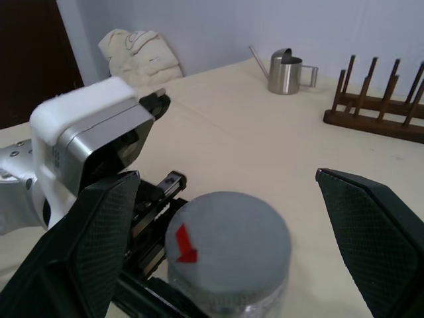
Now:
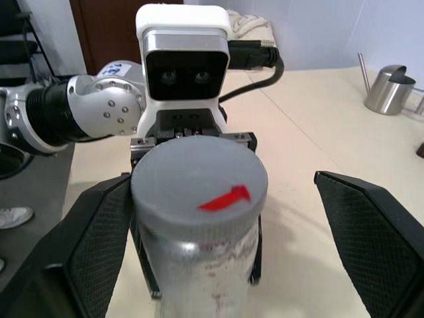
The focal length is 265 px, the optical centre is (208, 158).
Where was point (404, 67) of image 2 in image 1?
[289, 50]
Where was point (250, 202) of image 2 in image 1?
moved
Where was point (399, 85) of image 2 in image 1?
[290, 66]
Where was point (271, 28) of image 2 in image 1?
[163, 39]
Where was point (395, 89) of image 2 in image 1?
[288, 69]
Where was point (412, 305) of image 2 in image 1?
on the gripper
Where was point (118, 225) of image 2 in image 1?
on the gripper
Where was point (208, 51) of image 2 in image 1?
moved
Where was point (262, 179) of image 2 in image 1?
moved
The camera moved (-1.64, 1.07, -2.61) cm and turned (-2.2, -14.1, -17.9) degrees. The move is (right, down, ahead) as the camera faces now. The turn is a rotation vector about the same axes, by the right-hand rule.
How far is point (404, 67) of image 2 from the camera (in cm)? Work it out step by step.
Match in image 1: (289, 50)
Lens distortion: small
Without the rotation = (289, 50) rotated by (2.2, 14.1, 17.9) degrees = (406, 69)
Disparity in x = 406 - 404 = 2 px, too small to triangulate
Depth by eye ≈ 55.4 cm
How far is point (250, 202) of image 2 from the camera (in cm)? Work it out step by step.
Match in image 1: it moved, so can't triangulate
Depth by eye ≈ 8.4 cm
